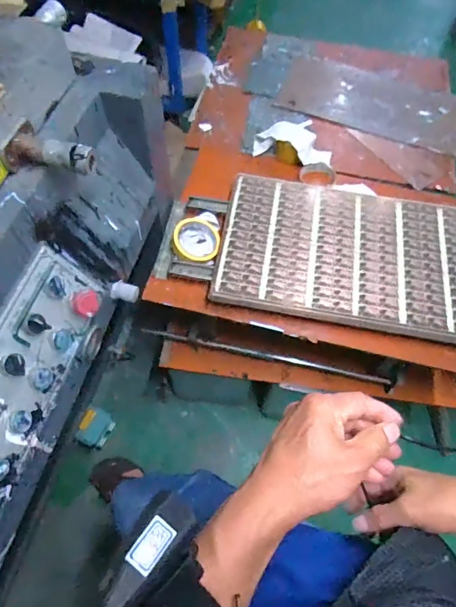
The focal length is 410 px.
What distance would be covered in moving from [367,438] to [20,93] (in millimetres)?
544

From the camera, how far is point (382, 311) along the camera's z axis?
2.420 ft

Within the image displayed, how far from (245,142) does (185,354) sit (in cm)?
53.7

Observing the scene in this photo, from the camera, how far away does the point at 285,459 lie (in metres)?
0.284

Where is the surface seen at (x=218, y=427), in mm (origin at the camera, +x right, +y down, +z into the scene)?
(-29, 393, 1292)

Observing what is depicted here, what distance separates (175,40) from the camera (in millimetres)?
1537

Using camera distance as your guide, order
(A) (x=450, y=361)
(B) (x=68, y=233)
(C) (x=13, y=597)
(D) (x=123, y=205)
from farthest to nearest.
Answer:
(C) (x=13, y=597) → (A) (x=450, y=361) → (D) (x=123, y=205) → (B) (x=68, y=233)

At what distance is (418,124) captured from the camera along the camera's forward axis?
3.478ft

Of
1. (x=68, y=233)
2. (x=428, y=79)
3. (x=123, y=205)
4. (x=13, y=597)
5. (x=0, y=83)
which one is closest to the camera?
(x=0, y=83)

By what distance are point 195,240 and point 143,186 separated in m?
0.162

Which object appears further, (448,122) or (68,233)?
(448,122)

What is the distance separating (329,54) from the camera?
119.0 cm

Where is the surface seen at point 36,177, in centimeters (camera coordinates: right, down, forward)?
(-24.6, -16.2, 52.7)

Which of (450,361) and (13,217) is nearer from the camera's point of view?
(13,217)

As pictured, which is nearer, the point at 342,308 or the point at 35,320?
the point at 35,320

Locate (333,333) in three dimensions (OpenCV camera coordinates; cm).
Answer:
(19.4, 5.6, 75.3)

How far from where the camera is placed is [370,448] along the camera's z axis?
0.977 feet

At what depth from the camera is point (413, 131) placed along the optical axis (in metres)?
1.058

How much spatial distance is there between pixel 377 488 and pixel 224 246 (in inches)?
19.64

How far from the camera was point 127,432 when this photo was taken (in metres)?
1.239

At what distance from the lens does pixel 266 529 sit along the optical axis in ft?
0.851

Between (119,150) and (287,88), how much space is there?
604 millimetres

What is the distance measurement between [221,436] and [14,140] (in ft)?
3.380
